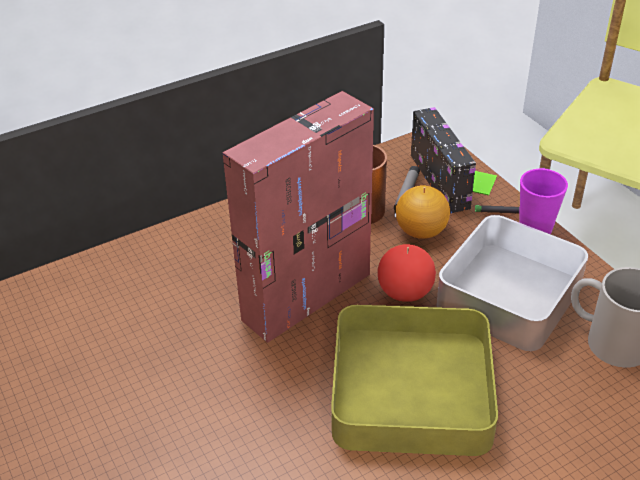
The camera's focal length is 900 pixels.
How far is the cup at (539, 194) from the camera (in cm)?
137.3
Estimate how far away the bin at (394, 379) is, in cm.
115.7
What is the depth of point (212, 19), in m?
3.81
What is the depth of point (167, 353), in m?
1.22
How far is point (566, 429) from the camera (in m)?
1.11
